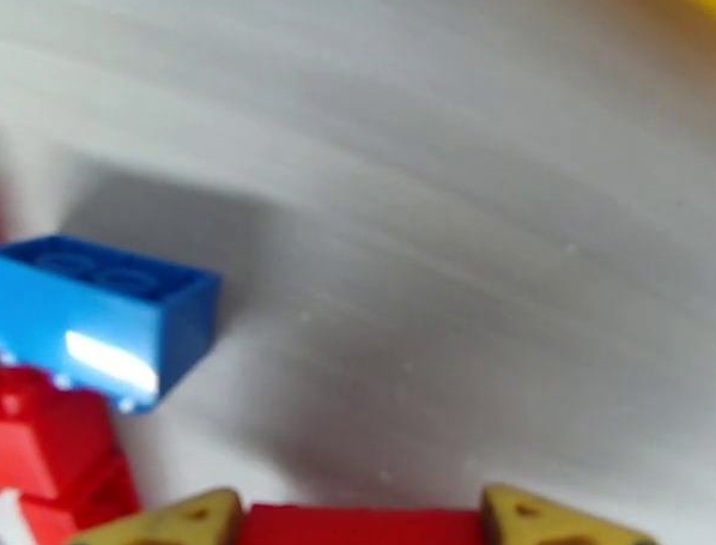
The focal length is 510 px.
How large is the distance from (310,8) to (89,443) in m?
0.113

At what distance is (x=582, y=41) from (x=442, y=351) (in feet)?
0.248

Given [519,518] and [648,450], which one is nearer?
[519,518]

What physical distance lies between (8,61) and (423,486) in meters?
0.157

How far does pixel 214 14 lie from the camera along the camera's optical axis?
0.097 m

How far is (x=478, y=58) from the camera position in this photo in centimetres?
9.5

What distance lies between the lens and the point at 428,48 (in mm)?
96

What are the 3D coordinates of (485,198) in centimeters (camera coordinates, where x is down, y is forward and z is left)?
(-1.5, 10.0, -2.6)

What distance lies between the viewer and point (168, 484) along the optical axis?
0.118m

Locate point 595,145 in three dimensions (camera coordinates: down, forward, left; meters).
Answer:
(-0.027, 0.097, -0.051)

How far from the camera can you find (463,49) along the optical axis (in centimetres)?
9.5

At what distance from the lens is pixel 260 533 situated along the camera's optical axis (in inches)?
3.27

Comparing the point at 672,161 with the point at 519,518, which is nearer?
the point at 519,518

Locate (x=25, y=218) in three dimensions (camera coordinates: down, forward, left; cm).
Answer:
(-1.4, 10.8, 8.7)

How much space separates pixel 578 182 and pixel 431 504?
0.084m

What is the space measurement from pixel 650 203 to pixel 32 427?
145 millimetres

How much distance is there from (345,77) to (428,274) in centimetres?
4.4

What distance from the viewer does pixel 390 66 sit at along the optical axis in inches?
3.81

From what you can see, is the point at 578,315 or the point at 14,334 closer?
the point at 14,334

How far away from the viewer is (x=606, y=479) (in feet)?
0.362

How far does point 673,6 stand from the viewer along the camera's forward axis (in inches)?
3.48
